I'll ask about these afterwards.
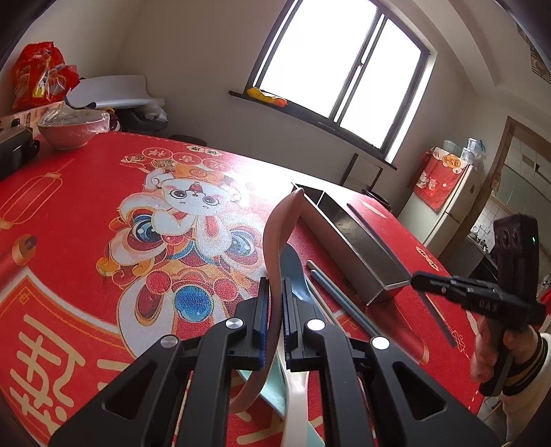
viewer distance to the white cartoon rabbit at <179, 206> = 0.277m
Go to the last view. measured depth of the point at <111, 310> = 0.123m
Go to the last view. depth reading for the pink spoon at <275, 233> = 0.122m
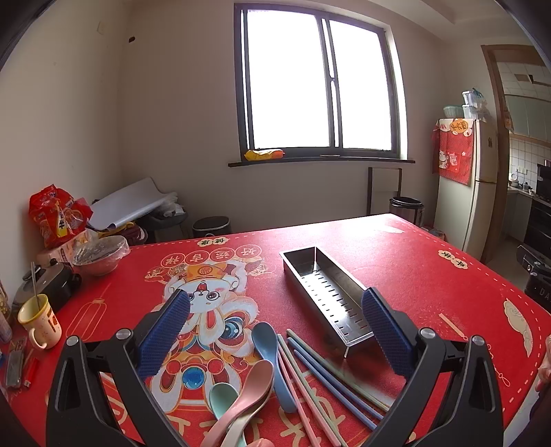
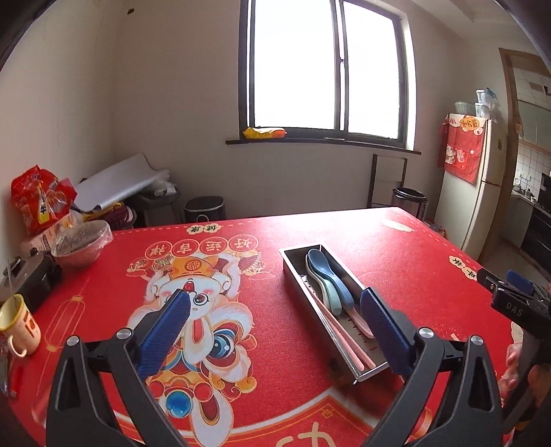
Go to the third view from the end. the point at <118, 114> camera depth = 0.656m
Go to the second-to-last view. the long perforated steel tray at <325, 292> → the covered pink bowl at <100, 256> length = 0.575m
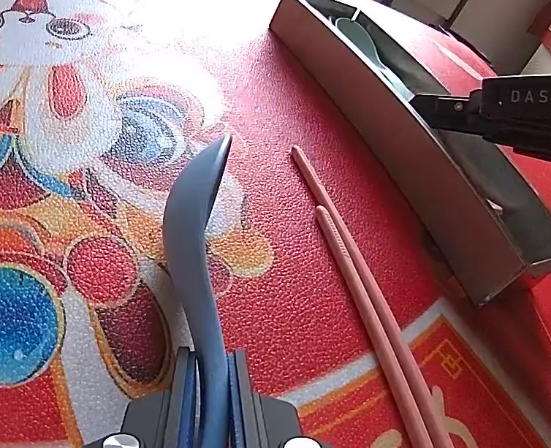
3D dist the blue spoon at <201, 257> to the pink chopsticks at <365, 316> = 0.078m
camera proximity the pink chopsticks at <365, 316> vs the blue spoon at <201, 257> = The blue spoon
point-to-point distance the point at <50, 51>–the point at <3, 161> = 0.092m
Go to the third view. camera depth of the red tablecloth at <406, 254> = 0.450m
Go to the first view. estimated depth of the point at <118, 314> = 0.124m
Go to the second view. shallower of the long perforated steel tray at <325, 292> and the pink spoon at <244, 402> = The pink spoon
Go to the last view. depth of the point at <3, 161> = 0.147m
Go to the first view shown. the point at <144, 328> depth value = 0.127m
